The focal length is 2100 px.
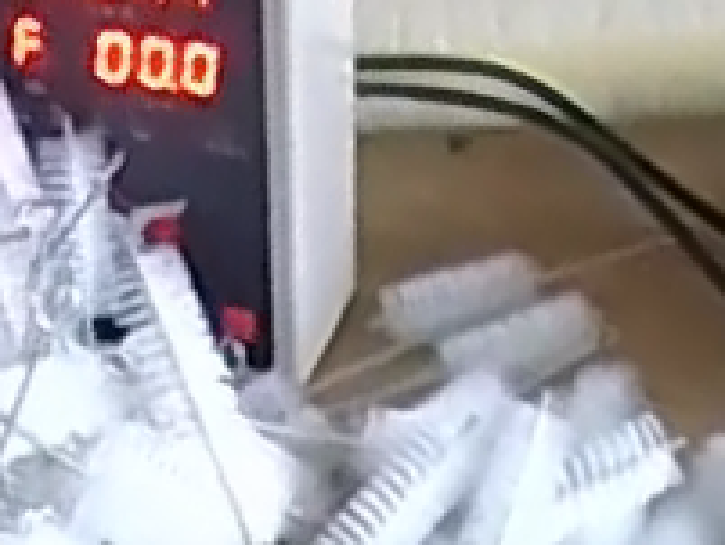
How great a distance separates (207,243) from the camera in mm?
624

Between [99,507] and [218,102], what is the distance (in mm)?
150

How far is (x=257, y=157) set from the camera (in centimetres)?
59.5

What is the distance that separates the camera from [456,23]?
0.712m

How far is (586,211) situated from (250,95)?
8.73 inches

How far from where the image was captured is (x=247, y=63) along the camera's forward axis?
1.909ft

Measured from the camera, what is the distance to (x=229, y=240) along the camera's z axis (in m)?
0.620

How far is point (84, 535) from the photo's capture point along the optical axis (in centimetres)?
47.7

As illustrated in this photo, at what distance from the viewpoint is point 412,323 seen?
668mm

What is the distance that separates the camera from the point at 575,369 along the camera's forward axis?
63.5cm

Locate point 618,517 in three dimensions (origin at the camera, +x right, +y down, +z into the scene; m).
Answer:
(0.065, 0.062, 0.541)

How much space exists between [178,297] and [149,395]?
0.025 meters

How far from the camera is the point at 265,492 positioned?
504mm

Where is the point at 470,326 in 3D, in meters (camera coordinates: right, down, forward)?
(0.034, 0.017, 0.662)

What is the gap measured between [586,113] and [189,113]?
16.2 cm

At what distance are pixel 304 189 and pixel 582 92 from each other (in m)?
0.128

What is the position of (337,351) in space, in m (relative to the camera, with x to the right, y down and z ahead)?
(-0.008, 0.025, 0.671)

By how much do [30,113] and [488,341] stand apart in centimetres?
15.9
